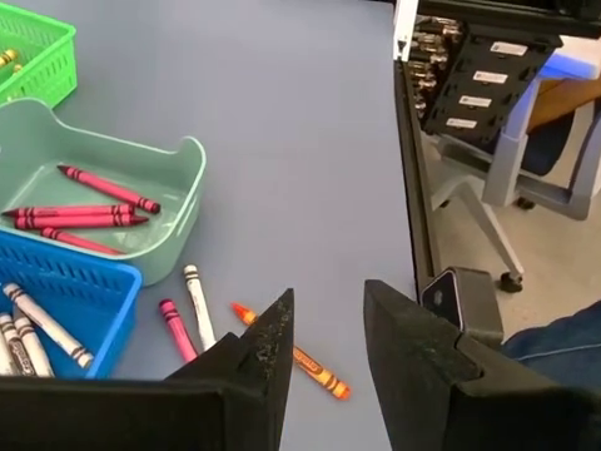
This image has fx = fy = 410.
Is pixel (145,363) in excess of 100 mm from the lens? Yes.
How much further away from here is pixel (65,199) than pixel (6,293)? About 53 mm.
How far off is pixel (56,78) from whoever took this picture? The depth is 336 mm.
